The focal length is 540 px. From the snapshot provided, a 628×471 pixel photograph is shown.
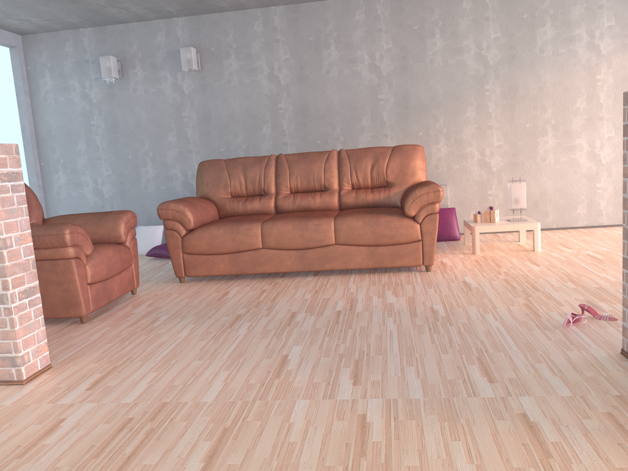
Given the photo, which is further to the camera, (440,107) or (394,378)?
(440,107)

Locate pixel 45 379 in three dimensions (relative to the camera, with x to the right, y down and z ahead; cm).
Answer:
(-121, 65, 244)

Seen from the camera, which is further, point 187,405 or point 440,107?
point 440,107

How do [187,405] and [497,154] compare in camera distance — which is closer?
[187,405]

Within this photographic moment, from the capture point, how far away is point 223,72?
18.8 feet

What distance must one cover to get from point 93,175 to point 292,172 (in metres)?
2.64

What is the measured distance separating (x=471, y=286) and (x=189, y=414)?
2148 millimetres

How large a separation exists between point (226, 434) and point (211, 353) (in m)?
0.83

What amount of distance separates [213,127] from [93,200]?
163cm

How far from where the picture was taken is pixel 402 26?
214 inches

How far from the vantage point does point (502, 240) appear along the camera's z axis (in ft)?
17.0

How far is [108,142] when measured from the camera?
19.7 ft

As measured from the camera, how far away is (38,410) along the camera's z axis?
212 centimetres

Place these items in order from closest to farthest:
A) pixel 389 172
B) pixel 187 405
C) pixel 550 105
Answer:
pixel 187 405
pixel 389 172
pixel 550 105

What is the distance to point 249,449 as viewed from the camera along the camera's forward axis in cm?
172

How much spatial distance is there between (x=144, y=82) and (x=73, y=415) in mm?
4551

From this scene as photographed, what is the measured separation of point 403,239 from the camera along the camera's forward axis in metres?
3.99

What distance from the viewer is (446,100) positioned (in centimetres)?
549

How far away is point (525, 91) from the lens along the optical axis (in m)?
5.39

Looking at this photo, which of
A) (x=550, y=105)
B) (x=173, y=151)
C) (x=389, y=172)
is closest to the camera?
(x=389, y=172)

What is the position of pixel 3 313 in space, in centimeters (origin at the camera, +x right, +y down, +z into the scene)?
(-135, 34, 237)

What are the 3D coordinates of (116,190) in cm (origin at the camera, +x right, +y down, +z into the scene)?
(-220, -50, 607)

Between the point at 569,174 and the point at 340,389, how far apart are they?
432cm
